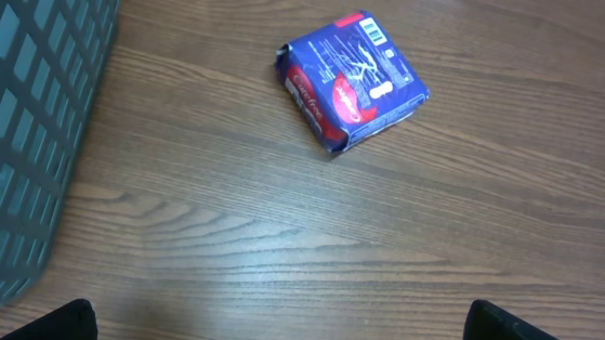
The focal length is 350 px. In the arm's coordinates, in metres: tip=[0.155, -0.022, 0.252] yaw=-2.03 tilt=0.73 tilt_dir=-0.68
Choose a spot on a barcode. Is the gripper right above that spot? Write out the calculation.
Barcode: pixel (367, 23)
Where the gripper would land: (220, 294)
Gap right in the picture: about 0.141 m
Gap up in the picture: about 0.290 m
Picture right, in the arm's axes = (cos(yaw), sin(yaw)) = (cos(-2.03), sin(-2.03)) = (-0.443, -0.896)
Picture up, in the arm's axes = (-sin(yaw), cos(yaw)) = (0.896, -0.443)
Move = gap right * picture right + gap up * picture up = 0.141 * (-0.443, -0.896) + 0.290 * (0.896, -0.443) = (0.197, -0.255) m
Target = tip + move = (0.155, -0.022) + (0.197, -0.255) = (0.352, -0.277) m
Distance to move = sqrt(0.197^2 + (-0.255)^2) = 0.322 m
Lined up (within 0.02 m)? 0.322 >= 0.02, so no
